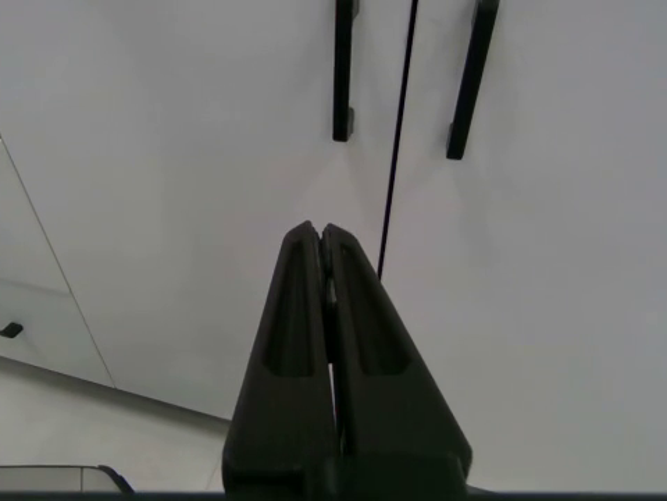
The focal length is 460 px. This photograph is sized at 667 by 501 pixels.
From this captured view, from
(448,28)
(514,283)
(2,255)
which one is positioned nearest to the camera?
(448,28)

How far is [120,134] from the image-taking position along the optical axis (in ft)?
1.272

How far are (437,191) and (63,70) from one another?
0.321m

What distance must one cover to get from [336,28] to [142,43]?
161mm

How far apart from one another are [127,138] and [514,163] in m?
0.315

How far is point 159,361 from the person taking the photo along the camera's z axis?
60.1 cm

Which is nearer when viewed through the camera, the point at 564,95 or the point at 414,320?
the point at 564,95

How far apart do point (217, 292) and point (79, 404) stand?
0.471m

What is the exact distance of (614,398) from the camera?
17.46 inches

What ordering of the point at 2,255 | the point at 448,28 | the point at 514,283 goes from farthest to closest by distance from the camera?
the point at 2,255 → the point at 514,283 → the point at 448,28

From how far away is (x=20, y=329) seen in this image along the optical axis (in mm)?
640

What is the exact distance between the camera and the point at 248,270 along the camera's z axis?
1.502ft

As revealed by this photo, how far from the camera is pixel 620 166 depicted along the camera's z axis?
0.313 metres

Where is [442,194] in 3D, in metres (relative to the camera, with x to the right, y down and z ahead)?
(0.080, -0.041, 0.350)

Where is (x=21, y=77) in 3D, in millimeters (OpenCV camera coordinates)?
(-273, -152, 372)

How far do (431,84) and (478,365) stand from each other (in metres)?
0.276

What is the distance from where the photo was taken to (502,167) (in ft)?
1.078

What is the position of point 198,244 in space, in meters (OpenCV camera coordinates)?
(-0.137, -0.005, 0.450)

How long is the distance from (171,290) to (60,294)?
184 millimetres

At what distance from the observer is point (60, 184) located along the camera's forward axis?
1.447ft

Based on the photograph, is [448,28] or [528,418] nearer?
[448,28]

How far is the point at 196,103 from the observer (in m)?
0.355

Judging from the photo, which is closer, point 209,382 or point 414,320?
point 414,320
